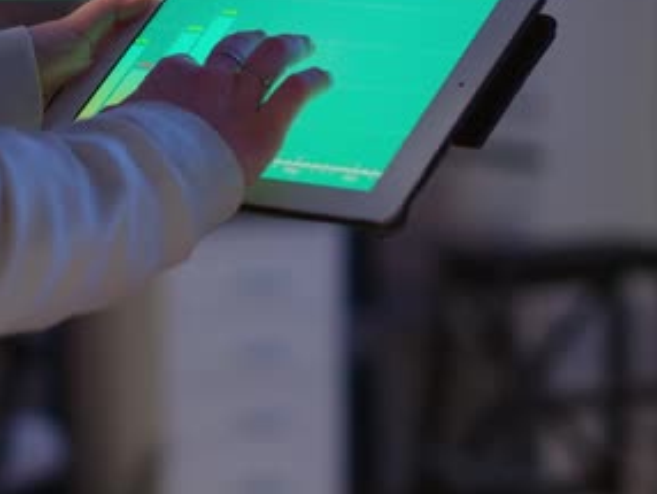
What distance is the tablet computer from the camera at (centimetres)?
Seen from the camera, the tablet computer lies at a depth of 186 cm.
